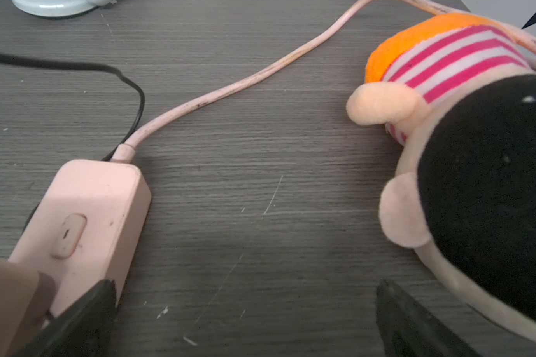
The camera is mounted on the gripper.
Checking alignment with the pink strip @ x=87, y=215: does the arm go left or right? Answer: Left.
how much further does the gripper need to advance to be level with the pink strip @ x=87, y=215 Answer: 34 millimeters.
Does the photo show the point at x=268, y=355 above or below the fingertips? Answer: Below.
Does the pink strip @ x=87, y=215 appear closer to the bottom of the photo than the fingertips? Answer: No.
